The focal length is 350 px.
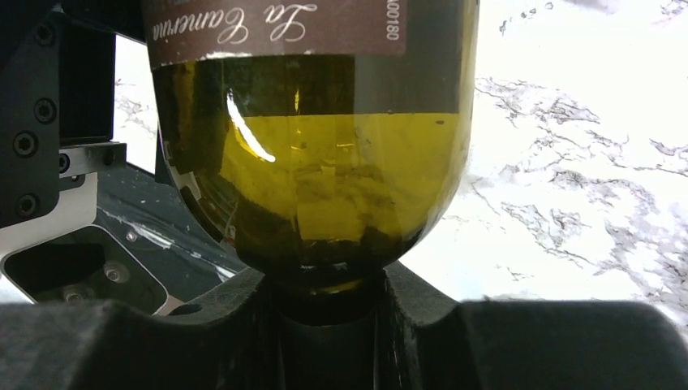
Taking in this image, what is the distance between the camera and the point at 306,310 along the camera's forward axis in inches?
3.95

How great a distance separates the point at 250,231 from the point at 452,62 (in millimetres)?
61

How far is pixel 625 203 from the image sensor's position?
29.2cm

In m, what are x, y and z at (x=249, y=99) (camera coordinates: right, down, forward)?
(-0.019, -0.020, 0.071)

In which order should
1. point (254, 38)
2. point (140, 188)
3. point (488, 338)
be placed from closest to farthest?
point (488, 338) → point (254, 38) → point (140, 188)

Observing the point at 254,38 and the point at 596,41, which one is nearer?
the point at 254,38

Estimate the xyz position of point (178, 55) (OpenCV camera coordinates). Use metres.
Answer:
(-0.036, -0.030, 0.075)

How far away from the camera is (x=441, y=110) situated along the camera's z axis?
0.082m

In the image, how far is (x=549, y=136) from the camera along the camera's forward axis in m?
0.293

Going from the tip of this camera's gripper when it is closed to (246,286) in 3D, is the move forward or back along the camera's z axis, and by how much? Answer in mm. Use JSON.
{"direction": "back", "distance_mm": 60}

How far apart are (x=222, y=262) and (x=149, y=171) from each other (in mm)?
127

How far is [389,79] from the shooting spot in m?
0.073

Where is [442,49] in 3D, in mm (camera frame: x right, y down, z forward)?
(22, -33, 78)

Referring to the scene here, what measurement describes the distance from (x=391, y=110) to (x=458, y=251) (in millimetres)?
279

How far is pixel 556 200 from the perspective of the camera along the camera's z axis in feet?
0.990

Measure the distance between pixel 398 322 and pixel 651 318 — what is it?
40 mm

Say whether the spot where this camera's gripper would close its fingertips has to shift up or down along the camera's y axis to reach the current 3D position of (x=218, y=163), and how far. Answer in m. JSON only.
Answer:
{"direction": "up", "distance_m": 0.026}

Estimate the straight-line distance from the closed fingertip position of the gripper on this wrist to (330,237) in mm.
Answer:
70

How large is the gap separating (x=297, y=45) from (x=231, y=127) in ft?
0.071

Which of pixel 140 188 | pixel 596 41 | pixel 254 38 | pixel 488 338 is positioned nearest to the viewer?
pixel 488 338

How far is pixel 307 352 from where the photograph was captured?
0.345 feet

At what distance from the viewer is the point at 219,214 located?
8.2 centimetres

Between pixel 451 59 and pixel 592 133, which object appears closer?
pixel 451 59

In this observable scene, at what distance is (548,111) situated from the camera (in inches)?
11.43

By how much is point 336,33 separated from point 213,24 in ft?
0.081

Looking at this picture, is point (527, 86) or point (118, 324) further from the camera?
point (527, 86)

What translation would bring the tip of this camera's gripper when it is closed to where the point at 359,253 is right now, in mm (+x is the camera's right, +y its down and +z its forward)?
(9, -6, -65)
